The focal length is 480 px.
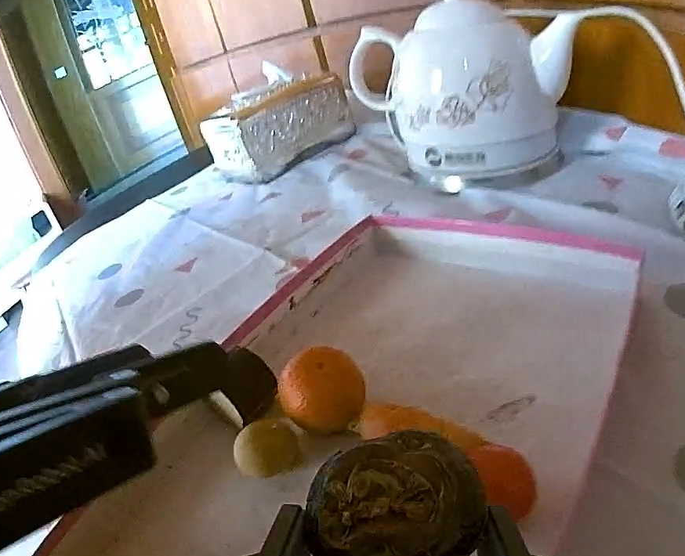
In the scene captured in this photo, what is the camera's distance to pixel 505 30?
0.36 metres

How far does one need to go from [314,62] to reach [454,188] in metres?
0.52

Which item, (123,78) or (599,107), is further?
(123,78)

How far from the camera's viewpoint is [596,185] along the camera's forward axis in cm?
37.1

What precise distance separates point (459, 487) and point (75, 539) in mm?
188

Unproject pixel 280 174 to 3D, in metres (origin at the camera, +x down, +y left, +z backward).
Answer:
(-0.134, 0.080, -0.604)

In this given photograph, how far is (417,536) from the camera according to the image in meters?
0.09

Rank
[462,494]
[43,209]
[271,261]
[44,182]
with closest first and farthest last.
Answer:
[462,494] < [271,261] < [43,209] < [44,182]

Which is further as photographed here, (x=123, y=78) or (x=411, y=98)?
(x=123, y=78)

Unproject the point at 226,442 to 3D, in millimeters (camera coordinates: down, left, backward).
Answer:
(80, 60, -228)

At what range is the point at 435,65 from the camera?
37.5 centimetres

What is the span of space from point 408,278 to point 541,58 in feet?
0.76

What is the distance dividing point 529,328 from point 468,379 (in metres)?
0.05

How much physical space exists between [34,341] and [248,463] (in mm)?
384

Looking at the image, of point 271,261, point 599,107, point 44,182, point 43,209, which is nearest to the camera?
point 271,261

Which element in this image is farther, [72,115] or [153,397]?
[72,115]

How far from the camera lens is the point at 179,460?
0.740ft

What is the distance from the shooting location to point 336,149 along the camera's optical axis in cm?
61.7

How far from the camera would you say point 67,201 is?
228.3 centimetres

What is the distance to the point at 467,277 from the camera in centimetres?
29.2

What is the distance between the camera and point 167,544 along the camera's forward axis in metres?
0.18

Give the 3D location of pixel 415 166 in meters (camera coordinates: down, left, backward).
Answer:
(-0.109, -0.068, -0.453)

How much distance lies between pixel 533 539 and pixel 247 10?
102.0 cm
